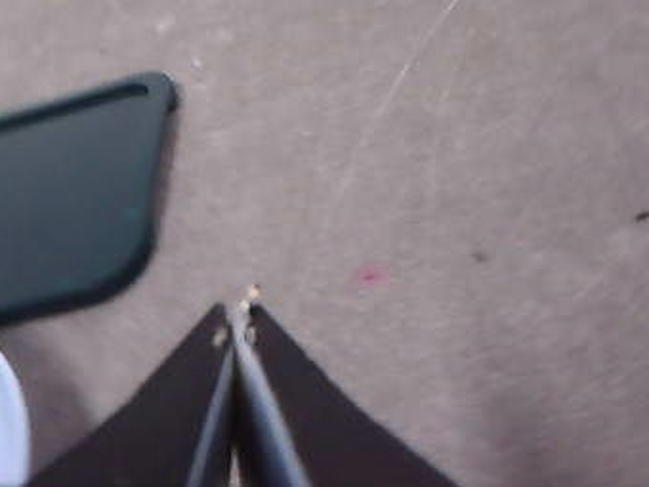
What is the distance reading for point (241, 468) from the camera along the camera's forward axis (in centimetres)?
12.0

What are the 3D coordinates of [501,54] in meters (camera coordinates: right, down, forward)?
(0.078, -0.084, 0.385)

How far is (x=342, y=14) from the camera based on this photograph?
45.4 centimetres

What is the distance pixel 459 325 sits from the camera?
278mm

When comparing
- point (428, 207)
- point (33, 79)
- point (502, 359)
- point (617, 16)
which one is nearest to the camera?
point (502, 359)

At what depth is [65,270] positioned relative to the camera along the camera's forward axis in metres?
0.340

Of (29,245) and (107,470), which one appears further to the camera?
(29,245)

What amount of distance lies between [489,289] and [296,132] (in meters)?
0.132

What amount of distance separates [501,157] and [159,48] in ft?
0.770

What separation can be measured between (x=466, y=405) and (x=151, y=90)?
0.250m

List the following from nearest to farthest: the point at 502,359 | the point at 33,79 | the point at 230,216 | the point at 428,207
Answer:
the point at 502,359, the point at 428,207, the point at 230,216, the point at 33,79

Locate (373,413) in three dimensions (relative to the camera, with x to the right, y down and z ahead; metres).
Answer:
(0.014, 0.050, 0.262)

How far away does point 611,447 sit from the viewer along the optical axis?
237 mm

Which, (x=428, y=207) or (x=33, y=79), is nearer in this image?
(x=428, y=207)

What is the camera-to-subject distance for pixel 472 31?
0.405 meters

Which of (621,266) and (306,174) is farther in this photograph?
(306,174)

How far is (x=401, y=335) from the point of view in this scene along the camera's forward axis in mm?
281

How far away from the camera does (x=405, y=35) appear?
421 mm

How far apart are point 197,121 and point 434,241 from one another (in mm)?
154

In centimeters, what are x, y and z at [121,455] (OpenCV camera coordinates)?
(-2.0, 2.1, 8.6)

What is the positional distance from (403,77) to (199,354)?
30.1cm

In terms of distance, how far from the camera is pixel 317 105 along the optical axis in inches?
15.49
